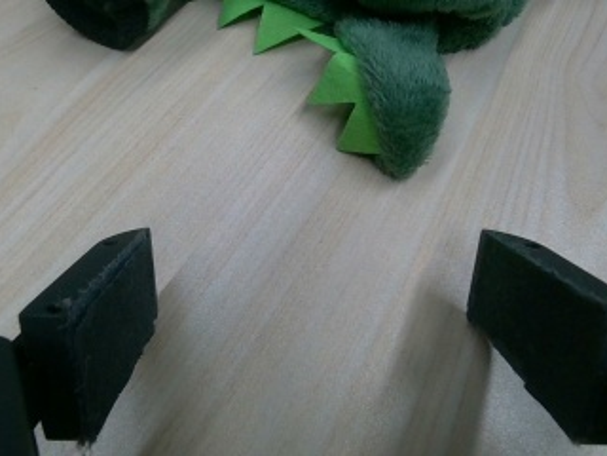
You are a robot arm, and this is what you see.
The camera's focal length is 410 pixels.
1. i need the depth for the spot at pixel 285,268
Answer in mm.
about 109 millimetres
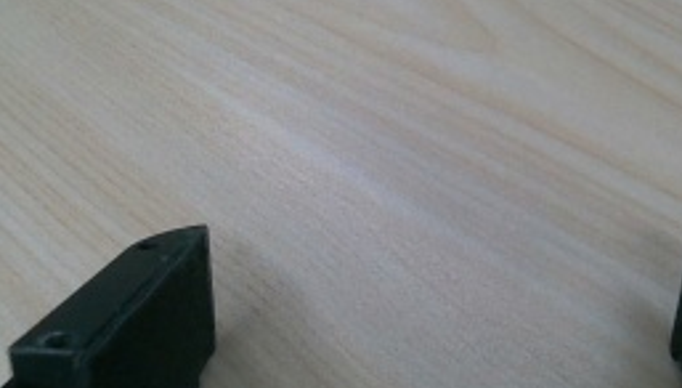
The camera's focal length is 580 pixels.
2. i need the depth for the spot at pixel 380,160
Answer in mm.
about 122 millimetres
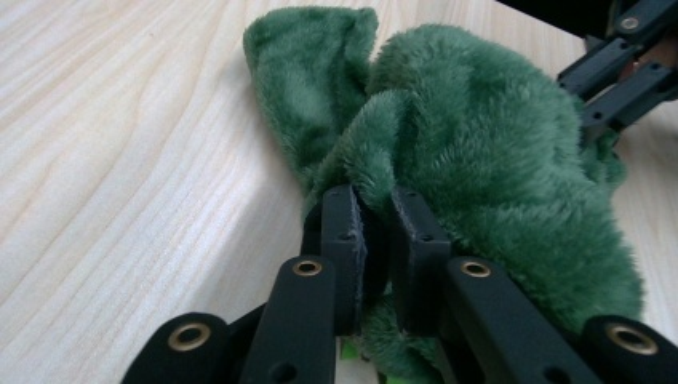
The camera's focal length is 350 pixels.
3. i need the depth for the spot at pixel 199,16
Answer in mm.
about 213 millimetres
